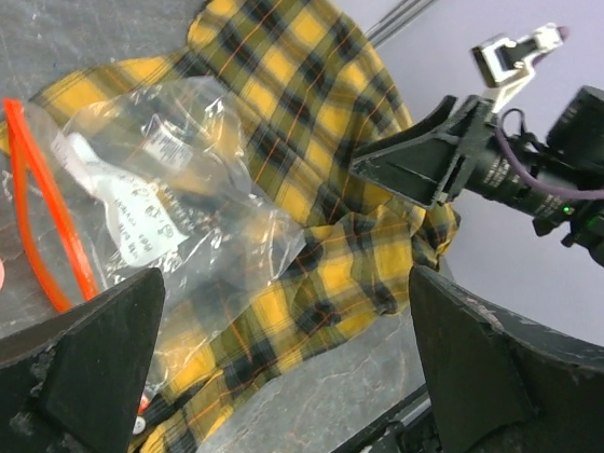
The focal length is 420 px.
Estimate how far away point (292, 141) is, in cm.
63.1
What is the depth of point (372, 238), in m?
0.631
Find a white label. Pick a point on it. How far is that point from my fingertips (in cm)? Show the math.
Where the fingertips would meet: pixel (283, 271), depth ≈ 14.9 cm
White label: pixel (143, 231), depth ≈ 32.3 cm
Forward = object depth - fingertip depth = 32.3 - 14.9 = 17.4 cm
Right of the fingertips ≈ -11.0 cm
Down from the fingertips ≈ -0.8 cm
Distance = sqrt(forward^2 + right^2 + down^2) = sqrt(17.4^2 + (-11.0)^2 + (-0.8)^2) = 20.6 cm
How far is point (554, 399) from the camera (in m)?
0.066
